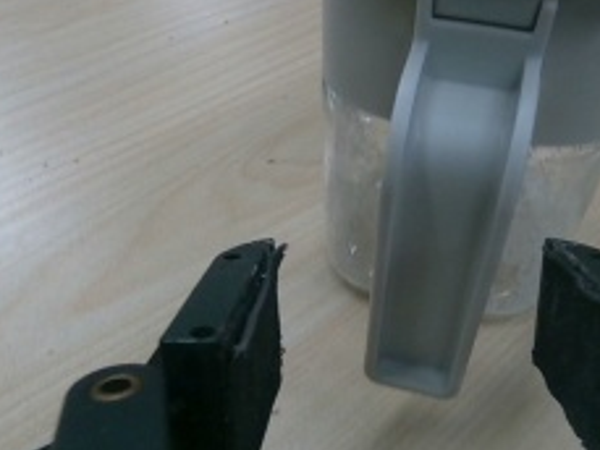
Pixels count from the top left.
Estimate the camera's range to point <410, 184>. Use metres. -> Point <410, 184> sits about 0.10 metres away.
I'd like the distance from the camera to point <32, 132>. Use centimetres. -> Maybe 23 centimetres.
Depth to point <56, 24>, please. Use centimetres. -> Approximately 29 centimetres.
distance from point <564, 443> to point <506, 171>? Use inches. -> Best guess: 3 inches.
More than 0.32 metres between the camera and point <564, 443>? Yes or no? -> No
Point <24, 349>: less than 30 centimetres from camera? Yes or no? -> Yes
